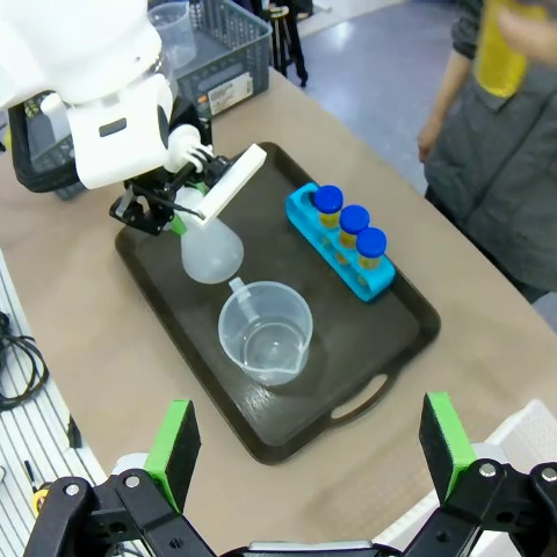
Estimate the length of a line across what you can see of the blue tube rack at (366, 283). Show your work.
Actual span: about 17.2 cm
Opposite edges: (292, 194), (384, 289)
Apparent span = sqrt((384 - 292)^2 + (289 - 194)^2) = 132 px
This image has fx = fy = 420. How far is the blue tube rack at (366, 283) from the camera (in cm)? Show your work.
Distance from the camera = focal length * actual span / apparent span = 420 * 17.2 / 132 = 54.7 cm
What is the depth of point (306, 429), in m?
0.487
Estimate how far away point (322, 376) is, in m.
0.513
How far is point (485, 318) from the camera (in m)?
0.541
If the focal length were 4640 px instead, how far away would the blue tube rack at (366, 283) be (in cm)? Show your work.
Distance from the camera = focal length * actual span / apparent span = 4640 * 17.2 / 132 = 604.6 cm
